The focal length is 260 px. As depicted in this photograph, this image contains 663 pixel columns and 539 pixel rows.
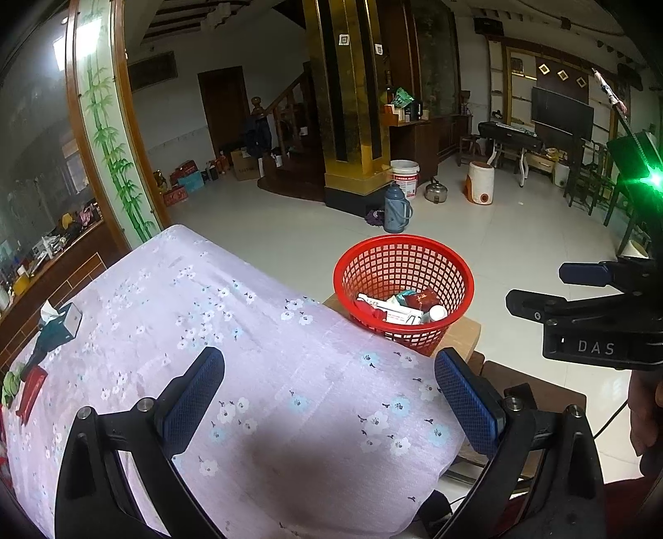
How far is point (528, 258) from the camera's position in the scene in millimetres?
1498

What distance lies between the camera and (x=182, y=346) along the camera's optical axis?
333 millimetres

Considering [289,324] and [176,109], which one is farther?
[176,109]

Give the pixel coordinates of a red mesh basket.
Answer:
(393, 336)

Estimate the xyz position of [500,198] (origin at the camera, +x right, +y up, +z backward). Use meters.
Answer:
(1.884, 0.855, -2.276)

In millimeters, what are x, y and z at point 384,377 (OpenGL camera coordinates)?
(59, -111, -260)

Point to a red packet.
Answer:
(33, 389)

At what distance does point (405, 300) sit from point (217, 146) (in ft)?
16.30

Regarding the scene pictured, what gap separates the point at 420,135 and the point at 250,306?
2.57 meters

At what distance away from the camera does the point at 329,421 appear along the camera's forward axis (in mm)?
233

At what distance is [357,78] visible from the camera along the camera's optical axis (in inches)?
57.31

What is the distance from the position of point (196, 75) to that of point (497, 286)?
540.1 cm

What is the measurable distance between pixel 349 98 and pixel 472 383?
2.02 m

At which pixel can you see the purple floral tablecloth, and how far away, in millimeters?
[248, 331], 343 millimeters

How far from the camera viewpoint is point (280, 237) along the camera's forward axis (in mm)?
2053

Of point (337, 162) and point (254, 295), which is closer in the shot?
point (254, 295)

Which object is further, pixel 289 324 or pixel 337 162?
pixel 337 162

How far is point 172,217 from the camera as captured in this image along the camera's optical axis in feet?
9.68

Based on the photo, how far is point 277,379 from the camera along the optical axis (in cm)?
27.9

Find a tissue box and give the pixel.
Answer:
(62, 319)

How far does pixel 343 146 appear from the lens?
1.88 m
